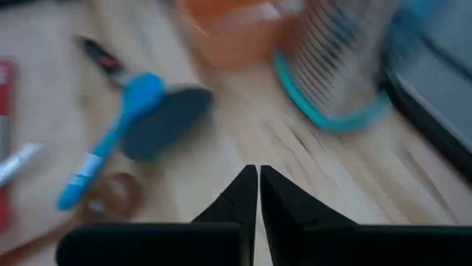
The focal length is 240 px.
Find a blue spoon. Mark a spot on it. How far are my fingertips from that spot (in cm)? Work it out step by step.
Where the fingertips would meet: pixel (259, 174), depth ~ 10.9 cm
Blue spoon: pixel (143, 92), depth ~ 32.5 cm
Ahead = object depth - fingertip depth = 32.5 - 10.9 = 21.6 cm
Right of the fingertips ~ -13.6 cm
Down from the fingertips ~ -7.4 cm
Distance = sqrt(ahead**2 + right**2 + down**2) = sqrt(21.6**2 + (-13.6)**2 + (-7.4)**2) = 26.6 cm
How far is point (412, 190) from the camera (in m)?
0.280
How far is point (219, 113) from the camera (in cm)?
33.4
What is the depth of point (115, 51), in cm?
39.4
